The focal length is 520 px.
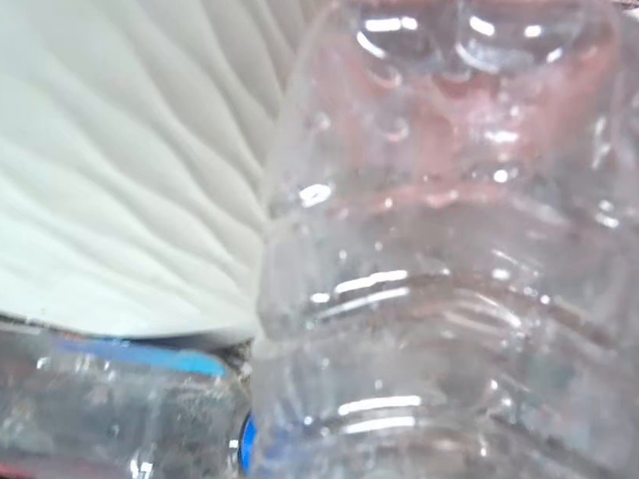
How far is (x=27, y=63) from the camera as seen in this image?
5.08 inches

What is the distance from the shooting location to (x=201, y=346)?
296 mm

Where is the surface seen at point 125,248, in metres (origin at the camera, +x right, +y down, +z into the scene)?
(-0.062, 0.004, 0.190)

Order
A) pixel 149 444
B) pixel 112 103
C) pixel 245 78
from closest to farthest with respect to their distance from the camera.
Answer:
pixel 112 103 → pixel 245 78 → pixel 149 444

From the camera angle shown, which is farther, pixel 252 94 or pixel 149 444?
pixel 149 444

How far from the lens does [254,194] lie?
0.206 meters

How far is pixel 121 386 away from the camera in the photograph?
0.814 feet

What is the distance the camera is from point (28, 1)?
4.75 inches

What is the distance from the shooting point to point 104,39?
0.443ft

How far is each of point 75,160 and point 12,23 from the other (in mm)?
38

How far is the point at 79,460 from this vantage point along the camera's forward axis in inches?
9.62

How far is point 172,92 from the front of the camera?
0.156 m

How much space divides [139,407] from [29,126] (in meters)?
0.137

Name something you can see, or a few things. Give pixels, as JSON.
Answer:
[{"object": "clear white-capped plastic bottle", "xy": [461, 323]}]

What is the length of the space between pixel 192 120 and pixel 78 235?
49mm

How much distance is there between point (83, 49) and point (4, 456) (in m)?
0.201

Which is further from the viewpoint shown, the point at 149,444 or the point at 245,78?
the point at 149,444

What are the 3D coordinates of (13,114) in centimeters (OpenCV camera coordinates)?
(-6.7, -2.6, 13.6)
